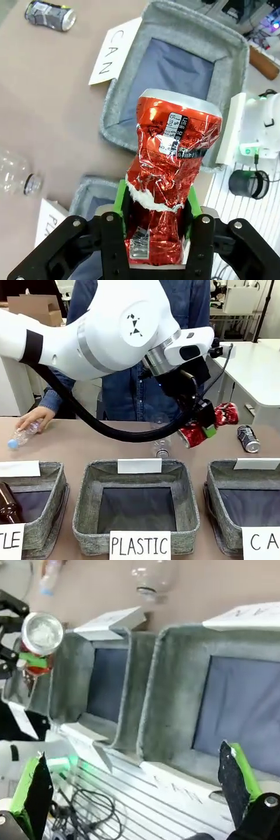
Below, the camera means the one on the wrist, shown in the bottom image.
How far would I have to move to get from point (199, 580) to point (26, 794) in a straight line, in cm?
Best guess: 54.0 centimetres.
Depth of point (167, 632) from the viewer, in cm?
Somewhere near 48.0 centimetres.
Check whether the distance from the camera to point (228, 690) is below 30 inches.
Yes
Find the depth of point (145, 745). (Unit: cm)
49.1 centimetres or so.
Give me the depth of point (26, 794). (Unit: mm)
Around 113 millimetres.
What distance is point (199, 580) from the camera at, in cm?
56.0 centimetres, roughly.
